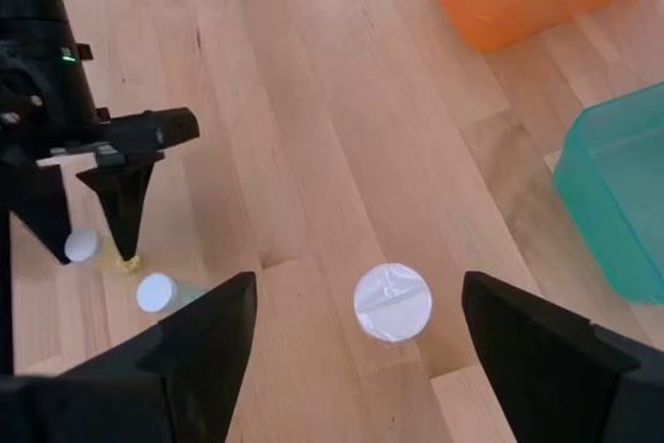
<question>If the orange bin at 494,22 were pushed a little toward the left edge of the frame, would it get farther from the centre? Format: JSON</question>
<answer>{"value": "no"}</answer>
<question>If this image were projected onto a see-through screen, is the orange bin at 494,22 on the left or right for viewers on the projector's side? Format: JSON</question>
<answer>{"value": "right"}</answer>
